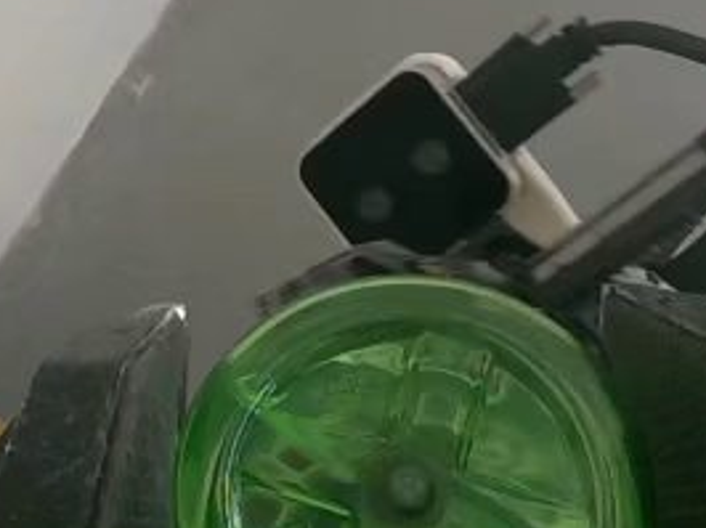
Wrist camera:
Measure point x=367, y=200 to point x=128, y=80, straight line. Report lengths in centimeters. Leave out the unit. 49.4
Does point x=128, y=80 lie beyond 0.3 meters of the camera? Yes.
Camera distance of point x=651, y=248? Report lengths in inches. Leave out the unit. 7.8
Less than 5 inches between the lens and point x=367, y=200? No.
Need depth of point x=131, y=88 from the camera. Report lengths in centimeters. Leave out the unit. 70.5
